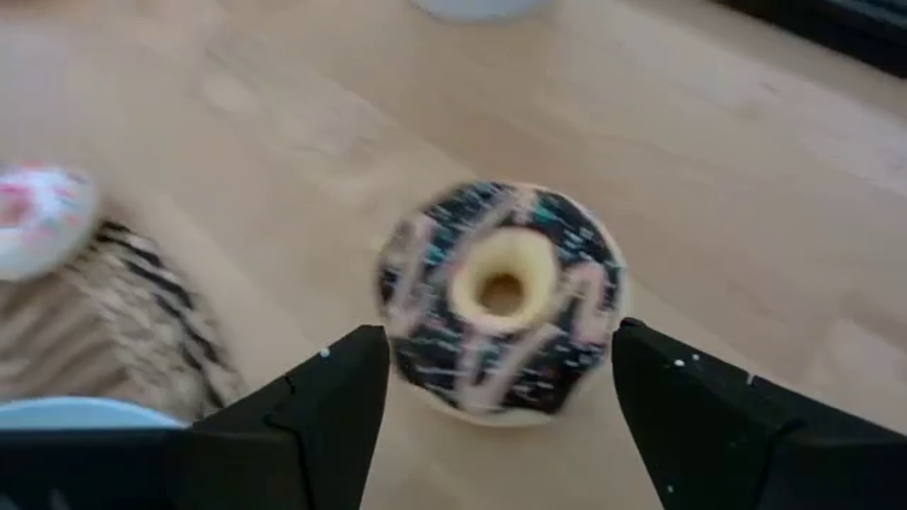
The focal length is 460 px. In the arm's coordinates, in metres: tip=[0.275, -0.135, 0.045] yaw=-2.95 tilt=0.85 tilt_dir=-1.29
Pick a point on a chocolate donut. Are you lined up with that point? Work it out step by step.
Chocolate donut: at (496, 363)
Going straight down, the gripper lands at: (503, 364)
Gap right in the image ≈ -0.002 m
Gap up in the image ≈ 0.000 m
Image right, in the arm's axes = (cos(yaw), sin(yaw)) = (cos(-2.95), sin(-2.95)) = (-0.982, -0.190)
Image up, in the arm's axes = (-sin(yaw), cos(yaw)) = (0.190, -0.982)
Move = gap right * image right + gap up * image up = -0.002 * (-0.982, -0.190) + 0.000 * (0.190, -0.982) = (0.002, 0.000) m
Target = tip + move = (0.275, -0.135) + (0.002, 0.000) = (0.277, -0.135) m
Length of the move = sqrt(0.002^2 + 0.000^2) = 0.002 m
Lined up (within 0.02 m)? 0.002 < 0.02, so yes
